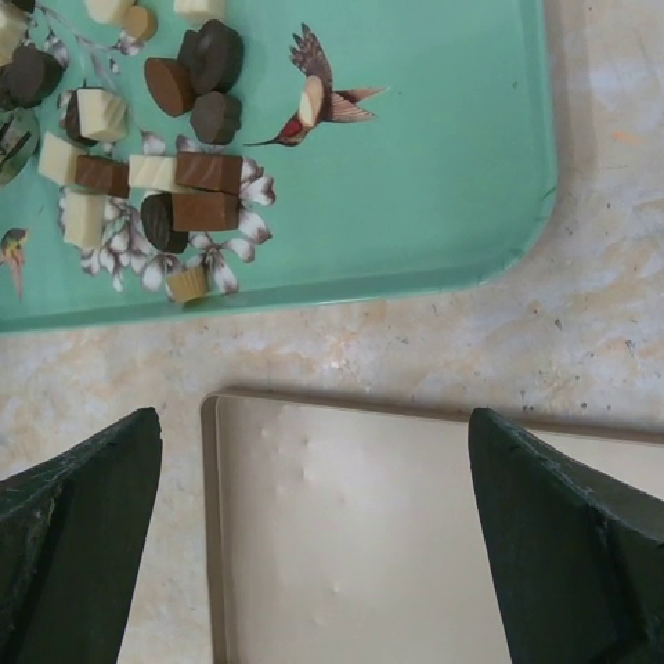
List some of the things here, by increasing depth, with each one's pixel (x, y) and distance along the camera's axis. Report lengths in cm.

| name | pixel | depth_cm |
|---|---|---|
| dark chocolate candy | [216, 64] | 30.7 |
| brown chocolate candy | [215, 119] | 31.2 |
| brown chocolate candy | [168, 80] | 32.1 |
| brown chocolate candy | [202, 172] | 32.2 |
| brown chocolate candy | [201, 212] | 32.7 |
| white chocolate candy | [158, 173] | 33.9 |
| white chocolate candy | [101, 112] | 34.2 |
| dark chocolate candy | [157, 212] | 34.5 |
| brown chocolate candy | [96, 173] | 36.4 |
| white chocolate candy | [58, 157] | 37.4 |
| white chocolate candy | [83, 213] | 37.6 |

